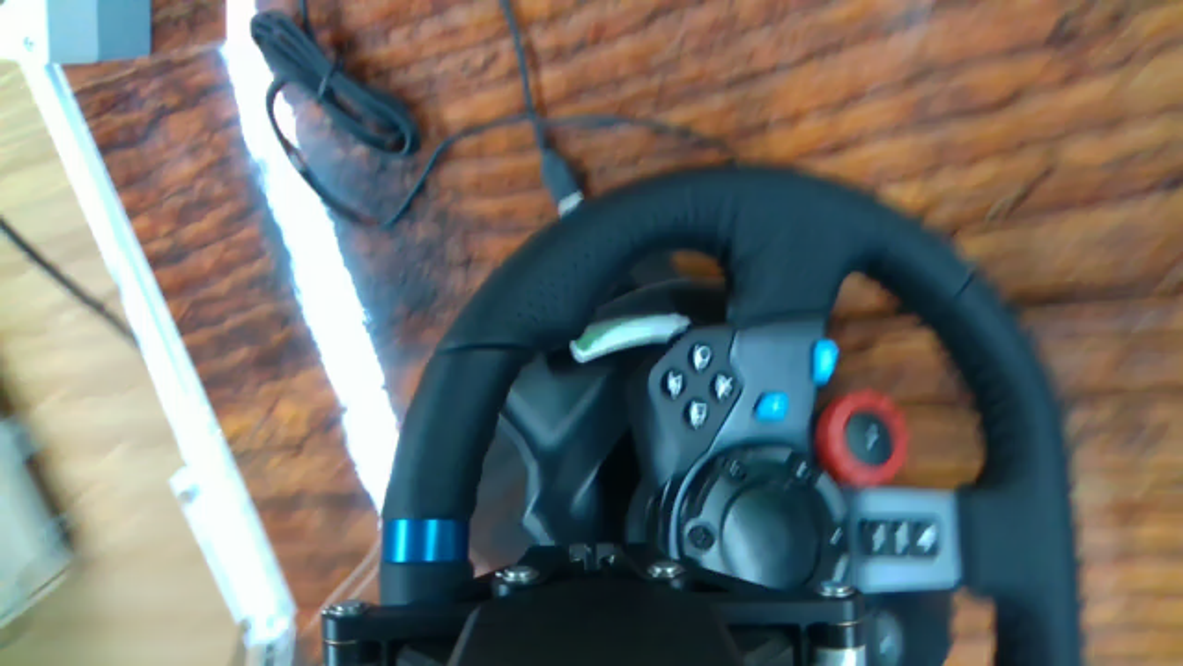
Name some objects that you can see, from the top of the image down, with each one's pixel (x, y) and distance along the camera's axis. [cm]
- coiled black cable: [376, 119]; 44.8 cm
- black racing steering wheel: [786, 241]; 31.0 cm
- white LED light strip: [235, 544]; 62.2 cm

